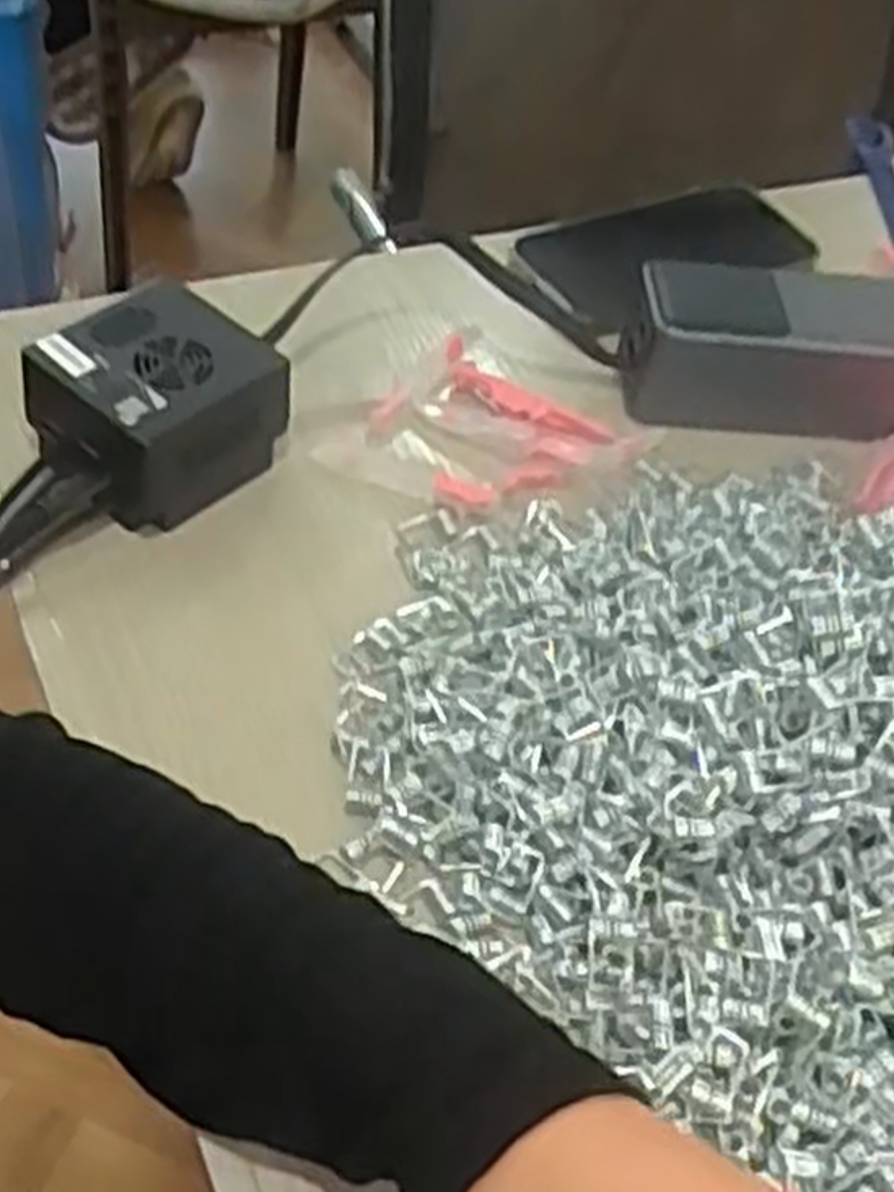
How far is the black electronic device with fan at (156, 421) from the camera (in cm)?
51.2
